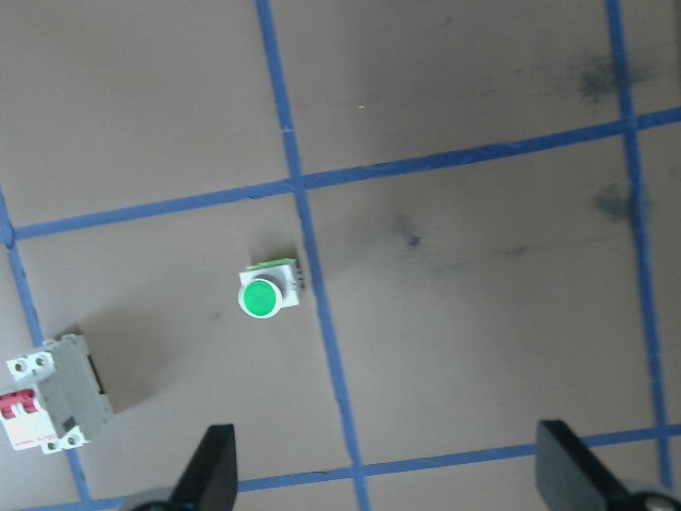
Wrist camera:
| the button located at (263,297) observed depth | 12.6 inches |
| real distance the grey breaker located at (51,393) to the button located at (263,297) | 6.7 inches |
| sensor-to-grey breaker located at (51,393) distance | 13.5 inches |
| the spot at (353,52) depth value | 13.8 inches |
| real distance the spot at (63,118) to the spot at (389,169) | 9.8 inches |
